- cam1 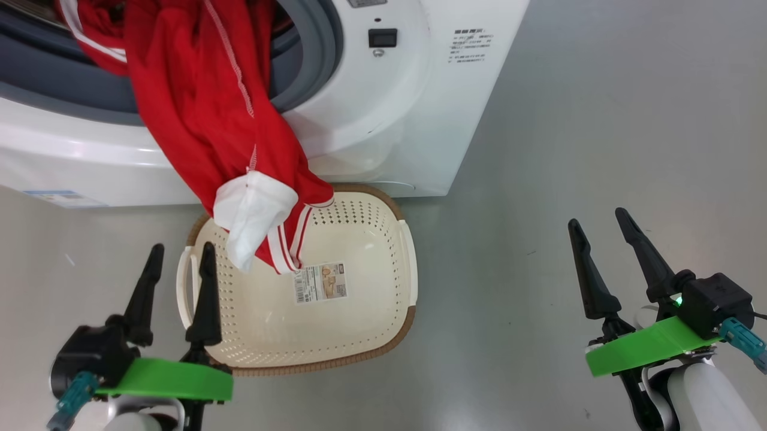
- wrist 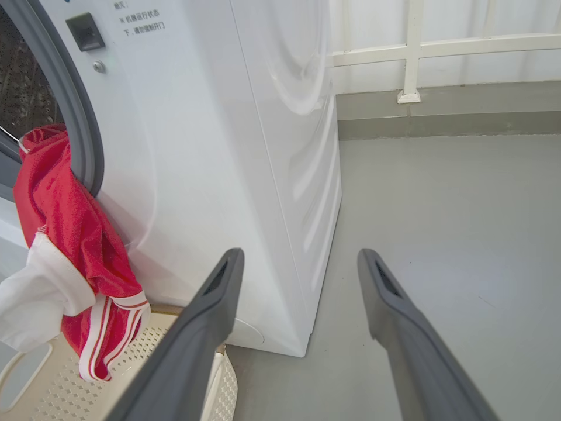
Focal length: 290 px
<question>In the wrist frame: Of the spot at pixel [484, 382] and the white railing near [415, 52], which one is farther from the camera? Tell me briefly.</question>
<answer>The white railing near [415, 52] is the farther one.</answer>
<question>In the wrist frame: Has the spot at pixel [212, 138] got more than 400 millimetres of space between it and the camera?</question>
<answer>no</answer>
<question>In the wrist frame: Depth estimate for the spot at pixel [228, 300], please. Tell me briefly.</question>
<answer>The depth is 82 millimetres.</answer>
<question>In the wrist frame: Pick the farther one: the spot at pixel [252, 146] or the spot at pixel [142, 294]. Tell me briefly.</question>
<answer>The spot at pixel [142, 294] is further.</answer>
